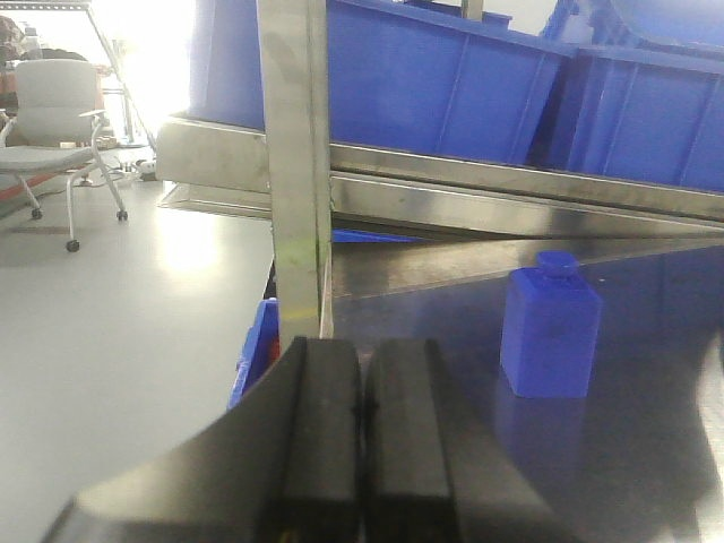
the spot at pixel (192, 487)-the spot at pixel (215, 196) closer to camera - the spot at pixel (192, 487)
3D distance between the spot at pixel (672, 174) and the spot at pixel (414, 439) - 28.4 inches
viewer distance to the shelf post at (295, 169) - 22.3 inches
